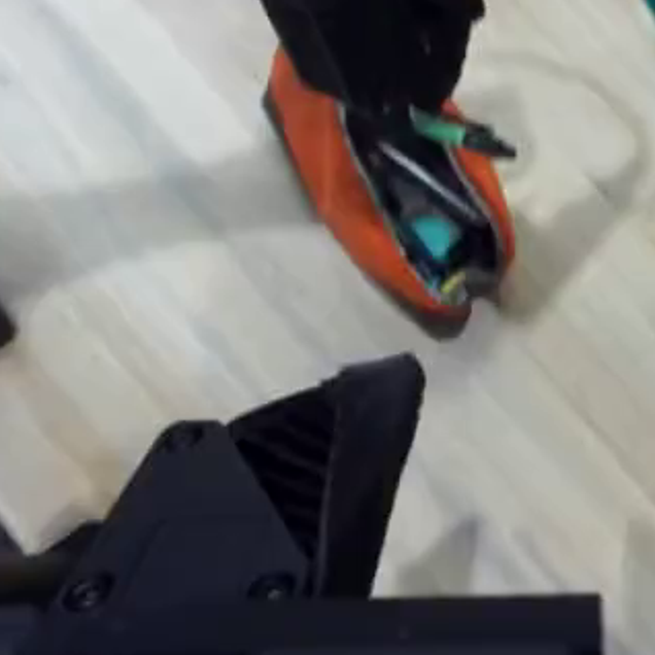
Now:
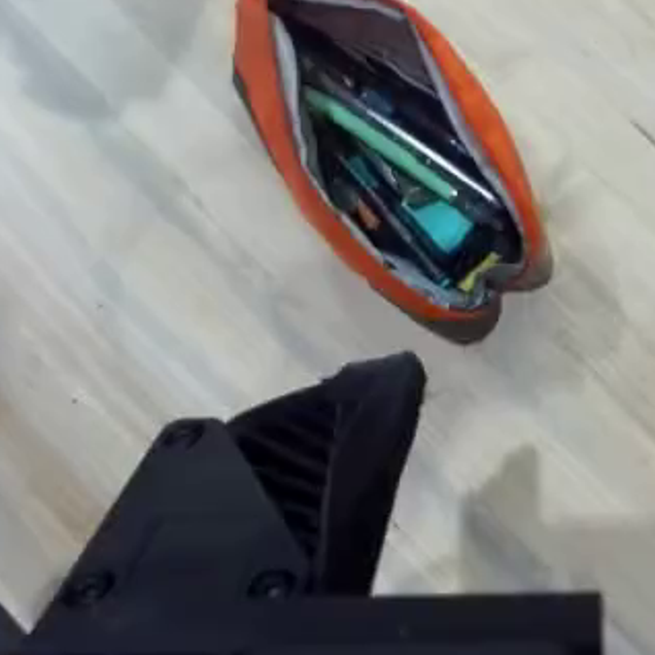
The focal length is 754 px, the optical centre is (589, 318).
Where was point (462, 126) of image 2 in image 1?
[456, 159]
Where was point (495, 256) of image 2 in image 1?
[473, 266]
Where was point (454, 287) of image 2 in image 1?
[439, 288]
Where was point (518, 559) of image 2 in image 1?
[472, 513]
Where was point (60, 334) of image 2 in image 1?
[88, 300]
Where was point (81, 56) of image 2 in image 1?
[125, 69]
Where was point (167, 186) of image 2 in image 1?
[194, 184]
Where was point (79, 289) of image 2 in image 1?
[108, 263]
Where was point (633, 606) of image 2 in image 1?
[563, 556]
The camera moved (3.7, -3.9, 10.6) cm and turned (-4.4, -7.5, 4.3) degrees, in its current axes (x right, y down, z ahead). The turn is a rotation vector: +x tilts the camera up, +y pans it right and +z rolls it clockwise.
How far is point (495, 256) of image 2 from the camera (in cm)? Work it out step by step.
In image 1: (473, 266)
Lens distortion: small
Without the rotation = (473, 266) rotated by (4.4, 7.5, -4.3) degrees = (566, 213)
Parallax in x = 566 - 495 = 71 px
Pixels from centre = 566 - 589 = -23 px
Depth = (focal length * move right - pixels from centre * move ahead) / parallax = (754 * 3.7 - (-23) * 10.6) / 71 = (2789.8 - (-243.8)) / 71 = 3033.6 / 71 = 42.7 cm
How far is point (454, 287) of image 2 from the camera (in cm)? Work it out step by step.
In image 1: (439, 288)
Lens distortion: small
Without the rotation = (439, 288) rotated by (4.4, 7.5, -4.3) degrees = (535, 238)
Parallax in x = 535 - 454 = 81 px
Pixels from centre = 535 - 589 = -54 px
Depth = (focal length * move right - pixels from centre * move ahead) / parallax = (754 * 3.7 - (-54) * 10.6) / 81 = (2789.8 - (-572.4)) / 81 = 3362.2 / 81 = 41.5 cm
